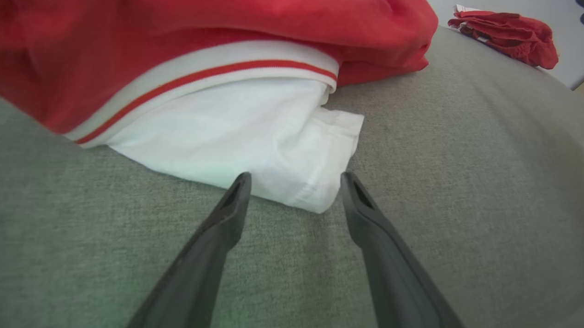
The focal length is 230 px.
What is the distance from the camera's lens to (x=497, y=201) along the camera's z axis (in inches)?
5.79

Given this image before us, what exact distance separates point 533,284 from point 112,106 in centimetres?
24.2

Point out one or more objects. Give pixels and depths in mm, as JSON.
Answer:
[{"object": "striped hem", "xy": [206, 76], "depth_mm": 103}]

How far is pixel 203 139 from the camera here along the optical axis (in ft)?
0.35

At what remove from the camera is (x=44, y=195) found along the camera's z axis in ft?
0.29

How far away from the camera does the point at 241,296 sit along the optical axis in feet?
0.29

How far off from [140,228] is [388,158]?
5.41 inches

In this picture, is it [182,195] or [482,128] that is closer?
[182,195]

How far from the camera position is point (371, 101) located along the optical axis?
0.557ft

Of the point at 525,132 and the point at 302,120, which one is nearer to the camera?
the point at 302,120

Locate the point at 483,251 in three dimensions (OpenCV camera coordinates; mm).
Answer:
(109, 50, 127)

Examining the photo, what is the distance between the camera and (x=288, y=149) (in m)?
0.11

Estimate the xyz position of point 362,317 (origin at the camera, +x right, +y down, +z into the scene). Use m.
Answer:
(0.030, 0.067, 0.099)

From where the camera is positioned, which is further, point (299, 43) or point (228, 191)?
point (299, 43)

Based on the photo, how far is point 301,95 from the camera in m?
0.12

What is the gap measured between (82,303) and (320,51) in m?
0.15

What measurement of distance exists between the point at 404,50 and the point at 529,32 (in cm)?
36.1

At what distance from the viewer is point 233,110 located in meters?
0.11
